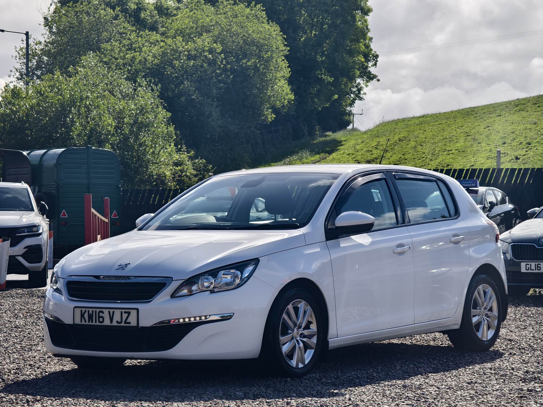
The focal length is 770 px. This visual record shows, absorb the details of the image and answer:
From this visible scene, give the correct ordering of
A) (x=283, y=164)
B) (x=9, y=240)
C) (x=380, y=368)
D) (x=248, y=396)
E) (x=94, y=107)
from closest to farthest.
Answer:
1. (x=248, y=396)
2. (x=380, y=368)
3. (x=9, y=240)
4. (x=94, y=107)
5. (x=283, y=164)

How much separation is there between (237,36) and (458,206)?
150 ft

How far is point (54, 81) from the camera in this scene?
33.2 meters

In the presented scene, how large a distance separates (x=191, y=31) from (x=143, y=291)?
160 ft

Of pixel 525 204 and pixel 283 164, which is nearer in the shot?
pixel 525 204

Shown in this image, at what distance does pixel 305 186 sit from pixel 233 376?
66.5 inches

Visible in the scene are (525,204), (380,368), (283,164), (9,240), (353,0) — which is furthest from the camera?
(353,0)

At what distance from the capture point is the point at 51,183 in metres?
22.6

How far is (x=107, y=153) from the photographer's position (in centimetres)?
2372

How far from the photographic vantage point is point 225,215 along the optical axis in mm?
6426

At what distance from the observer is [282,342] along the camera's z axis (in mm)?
5477

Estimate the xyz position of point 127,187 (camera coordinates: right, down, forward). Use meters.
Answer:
(-6.55, -0.73, 35.22)

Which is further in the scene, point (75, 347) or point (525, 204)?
point (525, 204)

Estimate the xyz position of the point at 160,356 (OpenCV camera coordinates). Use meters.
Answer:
(-0.75, 1.04, 5.24)

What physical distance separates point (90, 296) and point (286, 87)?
164ft

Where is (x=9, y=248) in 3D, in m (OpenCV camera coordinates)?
(-4.48, 0.77, 13.17)

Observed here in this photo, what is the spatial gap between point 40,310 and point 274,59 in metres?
44.5

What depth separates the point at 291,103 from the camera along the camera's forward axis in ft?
201

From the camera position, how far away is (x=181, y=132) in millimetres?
51594

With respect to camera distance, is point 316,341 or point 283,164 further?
point 283,164

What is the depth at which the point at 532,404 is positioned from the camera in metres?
4.96

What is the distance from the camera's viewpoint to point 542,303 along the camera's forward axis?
10945mm

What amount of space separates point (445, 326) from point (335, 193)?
180cm
